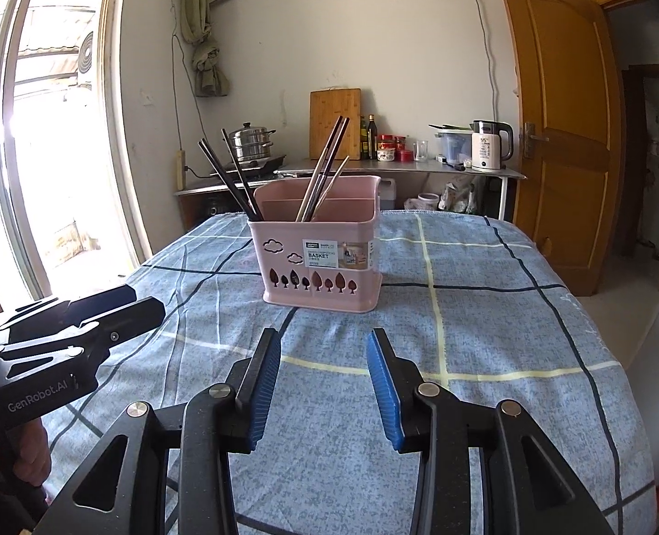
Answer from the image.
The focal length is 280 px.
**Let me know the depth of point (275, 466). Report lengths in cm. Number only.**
16.5

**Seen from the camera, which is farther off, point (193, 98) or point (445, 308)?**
point (193, 98)

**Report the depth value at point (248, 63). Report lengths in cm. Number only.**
143.6

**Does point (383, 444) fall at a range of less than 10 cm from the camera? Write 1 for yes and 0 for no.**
0

